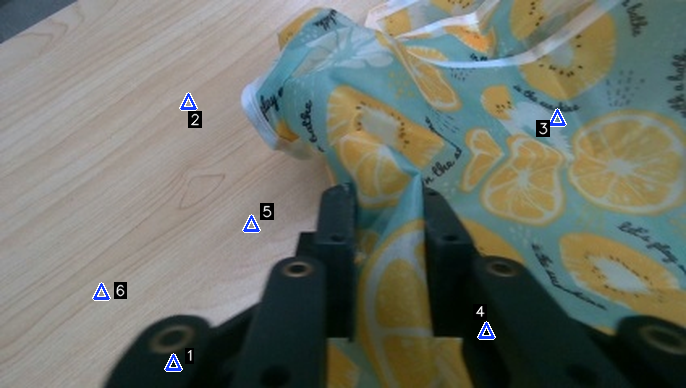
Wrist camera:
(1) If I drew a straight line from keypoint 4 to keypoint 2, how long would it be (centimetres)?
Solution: Around 22.0 centimeters, point to point.
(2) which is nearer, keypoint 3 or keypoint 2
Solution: Closer: keypoint 3
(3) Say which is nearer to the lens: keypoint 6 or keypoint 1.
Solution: Keypoint 1 is nearer the lens.
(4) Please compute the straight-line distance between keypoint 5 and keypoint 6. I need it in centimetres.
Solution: Around 8.6 centimeters, point to point.
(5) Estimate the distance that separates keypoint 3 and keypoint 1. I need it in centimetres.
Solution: My estimate is 21.0 centimeters.
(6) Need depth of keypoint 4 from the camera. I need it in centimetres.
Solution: Looks like 6.4 centimeters.
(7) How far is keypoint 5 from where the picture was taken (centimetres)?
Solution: Depth: 19.6 centimeters.
